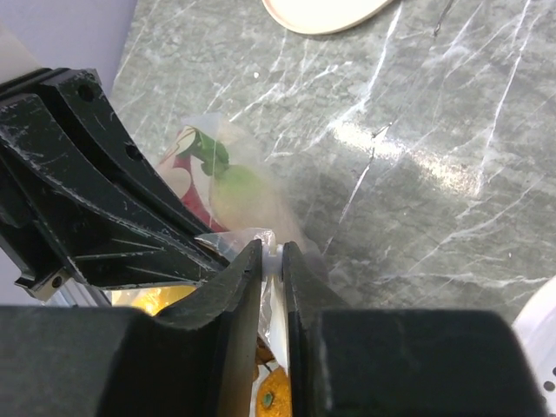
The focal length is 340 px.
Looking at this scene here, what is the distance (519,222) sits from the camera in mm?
248

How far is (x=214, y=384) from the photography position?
6.3cm

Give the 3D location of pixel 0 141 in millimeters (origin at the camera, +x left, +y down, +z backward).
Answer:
(104, -24, -124)

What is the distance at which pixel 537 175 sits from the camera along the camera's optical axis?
0.796 ft

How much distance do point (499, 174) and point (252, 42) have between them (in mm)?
307

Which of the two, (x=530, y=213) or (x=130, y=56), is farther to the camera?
(x=130, y=56)

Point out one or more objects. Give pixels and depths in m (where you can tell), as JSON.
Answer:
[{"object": "white-and-green vegetable", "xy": [224, 170]}, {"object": "white zipper", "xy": [274, 257], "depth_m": 0.143}]

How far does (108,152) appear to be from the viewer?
6.09 inches

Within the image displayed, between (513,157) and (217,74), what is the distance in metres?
0.349

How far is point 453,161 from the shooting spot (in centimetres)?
27.5

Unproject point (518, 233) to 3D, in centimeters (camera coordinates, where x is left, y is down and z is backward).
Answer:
(-17.1, 1.9, -24.8)

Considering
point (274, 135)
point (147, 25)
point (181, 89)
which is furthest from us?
point (147, 25)

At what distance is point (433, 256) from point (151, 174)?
22.7 cm

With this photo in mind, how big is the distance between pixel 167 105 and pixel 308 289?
1.585ft

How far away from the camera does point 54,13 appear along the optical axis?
0.528 m

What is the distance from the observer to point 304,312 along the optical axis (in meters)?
0.074

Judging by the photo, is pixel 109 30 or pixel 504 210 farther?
pixel 109 30

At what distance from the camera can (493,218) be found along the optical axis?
257 millimetres
